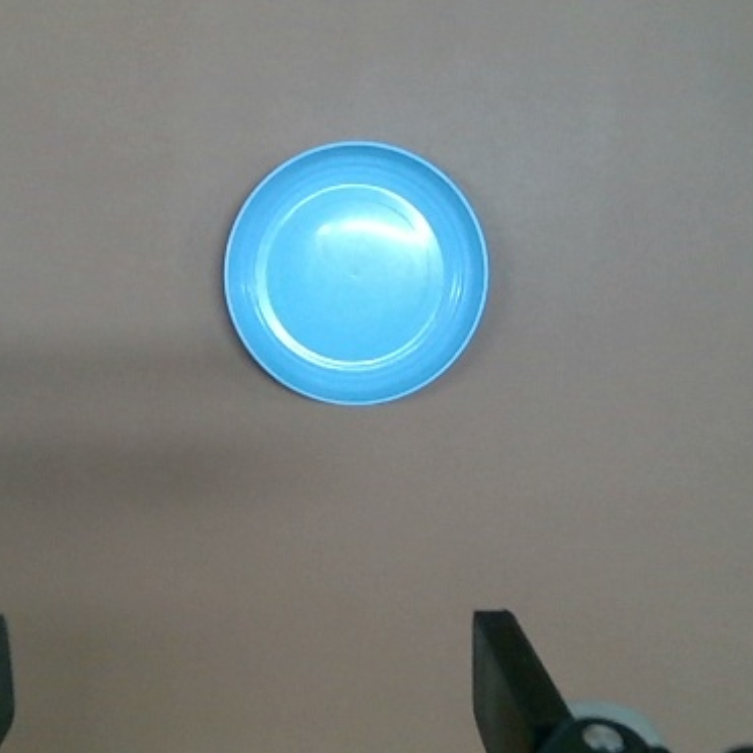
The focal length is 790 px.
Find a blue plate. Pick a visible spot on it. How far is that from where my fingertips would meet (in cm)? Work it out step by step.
Where the fingertips would meet: pixel (244, 624), depth ≈ 16.4 cm
Blue plate: pixel (357, 260), depth ≈ 60.3 cm
Ahead = object depth - fingertip depth = 60.3 - 16.4 = 43.9 cm
Right of the fingertips ≈ 5.8 cm
Down from the fingertips ≈ -12.1 cm
Distance = √(ahead² + right² + down²) = √(43.9² + 5.8² + (-12.1)²) = 45.9 cm
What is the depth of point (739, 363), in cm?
61.4
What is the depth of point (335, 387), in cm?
60.1
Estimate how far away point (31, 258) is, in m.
0.607
